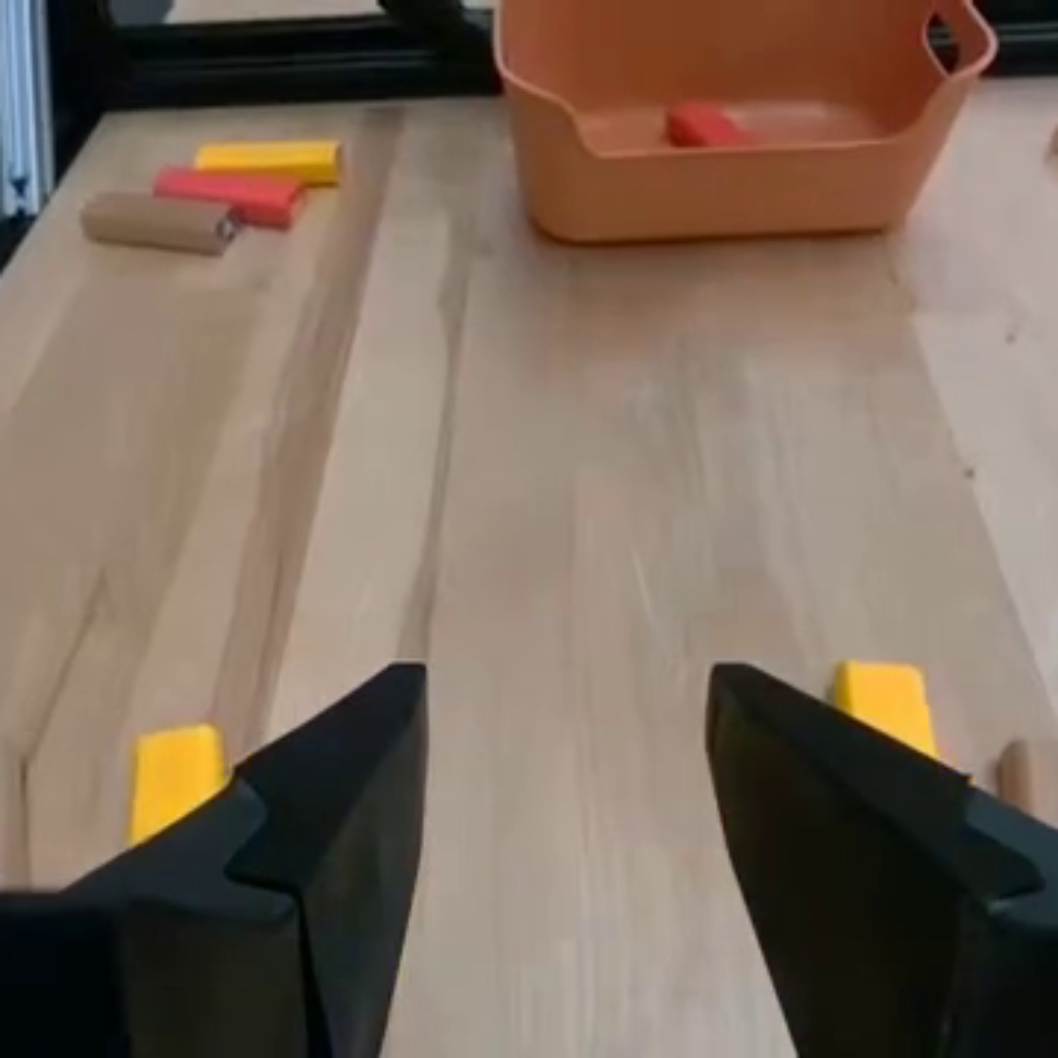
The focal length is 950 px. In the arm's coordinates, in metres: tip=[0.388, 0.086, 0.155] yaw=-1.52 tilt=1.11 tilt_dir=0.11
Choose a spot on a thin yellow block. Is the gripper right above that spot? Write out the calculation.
Thin yellow block: at (877, 686)
Where the gripper would land: below the picture
Gap right in the picture ≈ 0.084 m
Gap up in the picture ≈ 0.091 m
Picture right, in the arm's axes = (cos(yaw), sin(yaw)) = (cos(-1.52), sin(-1.52)) = (0.051, -0.999)
Picture up, in the arm's axes = (-sin(yaw), cos(yaw)) = (0.999, 0.051)
Move = gap right × picture right + gap up × picture up = 0.084 × (0.051, -0.999) + 0.091 × (0.999, 0.051) = (0.095, -0.079) m
Goal = tip + move = (0.388, 0.086) + (0.095, -0.079) = (0.483, 0.007) m
Distance to move = √(0.095² + (-0.079)²) = 0.124 m
Lined up (within 0.02 m)? 0.124 ≥ 0.02, so no
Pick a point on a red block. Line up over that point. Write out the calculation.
Red block: at (263, 195)
Where the gripper would land: below the picture
Gap right in the picture ≈ -0.136 m
Gap up in the picture ≈ 0.378 m
Picture right, in the arm's axes = (cos(yaw), sin(yaw)) = (cos(-1.52), sin(-1.52)) = (0.051, -0.999)
Picture up, in the arm's axes = (-sin(yaw), cos(yaw)) = (0.999, 0.051)
Move = gap right × picture right + gap up × picture up = -0.136 × (0.051, -0.999) + 0.378 × (0.999, 0.051) = (0.371, 0.155) m
Goal = tip + move = (0.388, 0.086) + (0.371, 0.155) = (0.759, 0.241) m
Distance to move = √(0.371² + 0.155²) = 0.402 m
Already lined up (within 0.02 m)? 0.402 ≥ 0.02, so no
